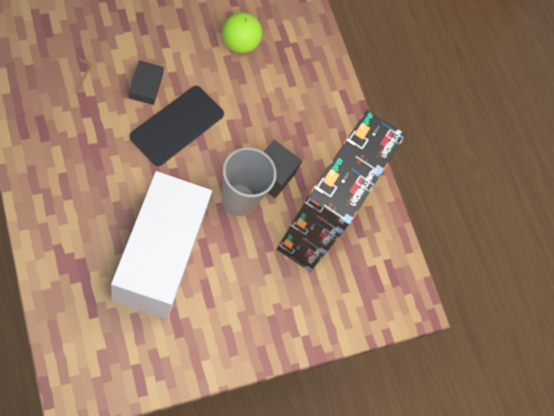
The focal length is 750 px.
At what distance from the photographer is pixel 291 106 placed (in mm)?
1248

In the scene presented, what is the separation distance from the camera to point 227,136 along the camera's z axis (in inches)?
47.40

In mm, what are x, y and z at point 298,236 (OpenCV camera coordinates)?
(30, 40, 1067)

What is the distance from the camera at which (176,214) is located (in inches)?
41.09

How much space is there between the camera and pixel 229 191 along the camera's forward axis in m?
1.069

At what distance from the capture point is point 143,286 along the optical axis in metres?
0.997

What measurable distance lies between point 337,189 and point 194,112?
338 mm

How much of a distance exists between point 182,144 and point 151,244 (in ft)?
0.710

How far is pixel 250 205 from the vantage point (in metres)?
1.099

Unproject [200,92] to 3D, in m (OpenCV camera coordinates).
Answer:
(-0.123, -0.187, 1.215)

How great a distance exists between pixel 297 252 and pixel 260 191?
0.358 ft

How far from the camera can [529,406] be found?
6.634ft

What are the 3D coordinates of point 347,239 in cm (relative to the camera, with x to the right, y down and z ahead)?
(11.1, 5.0, 117.9)

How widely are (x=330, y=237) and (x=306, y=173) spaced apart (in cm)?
21.9

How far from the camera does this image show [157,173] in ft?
3.478

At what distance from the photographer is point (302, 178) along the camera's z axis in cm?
120.2

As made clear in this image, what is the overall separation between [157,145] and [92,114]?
0.113 meters
